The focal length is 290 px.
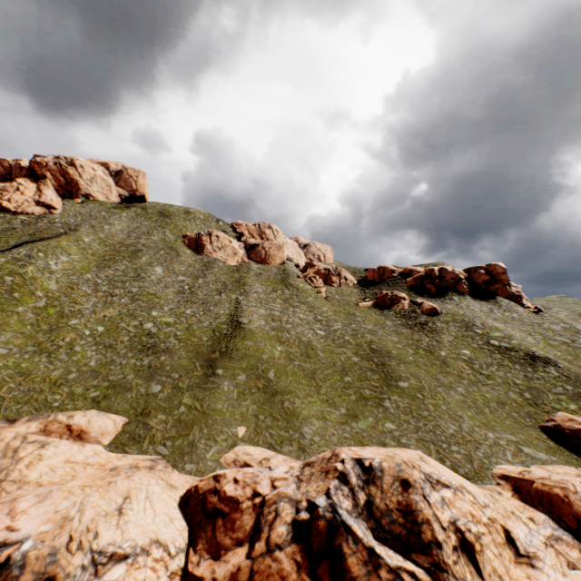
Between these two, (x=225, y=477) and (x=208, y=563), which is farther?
(x=225, y=477)

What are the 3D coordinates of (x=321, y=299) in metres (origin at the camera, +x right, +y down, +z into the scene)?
(6.14, 1.69, 56.91)

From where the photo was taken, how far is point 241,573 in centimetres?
1328

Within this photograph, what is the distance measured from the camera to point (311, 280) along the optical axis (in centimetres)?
6175

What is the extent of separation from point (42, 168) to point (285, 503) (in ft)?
296

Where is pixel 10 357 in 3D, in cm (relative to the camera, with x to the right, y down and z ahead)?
(-2916, 695, 3025)

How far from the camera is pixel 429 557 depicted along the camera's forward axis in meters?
13.1

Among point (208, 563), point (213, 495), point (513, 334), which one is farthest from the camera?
point (513, 334)

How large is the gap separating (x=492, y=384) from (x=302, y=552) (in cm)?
3230

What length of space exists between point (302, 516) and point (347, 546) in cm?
240

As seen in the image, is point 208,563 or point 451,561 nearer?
point 451,561

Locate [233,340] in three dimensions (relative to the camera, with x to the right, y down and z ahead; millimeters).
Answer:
(-7410, 6580, 37938)

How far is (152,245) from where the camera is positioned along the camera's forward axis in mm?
63812

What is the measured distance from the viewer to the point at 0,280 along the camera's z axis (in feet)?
125

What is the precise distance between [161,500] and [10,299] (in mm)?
36077

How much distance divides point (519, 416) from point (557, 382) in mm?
9850

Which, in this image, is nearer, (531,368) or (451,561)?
(451,561)

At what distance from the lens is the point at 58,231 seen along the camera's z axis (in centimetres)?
5912

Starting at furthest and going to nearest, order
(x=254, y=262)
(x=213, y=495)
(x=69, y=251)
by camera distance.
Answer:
1. (x=254, y=262)
2. (x=69, y=251)
3. (x=213, y=495)

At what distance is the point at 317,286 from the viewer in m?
61.2

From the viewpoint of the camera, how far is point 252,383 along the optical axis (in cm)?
3133

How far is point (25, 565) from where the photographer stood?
37.7 feet

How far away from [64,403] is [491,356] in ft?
166
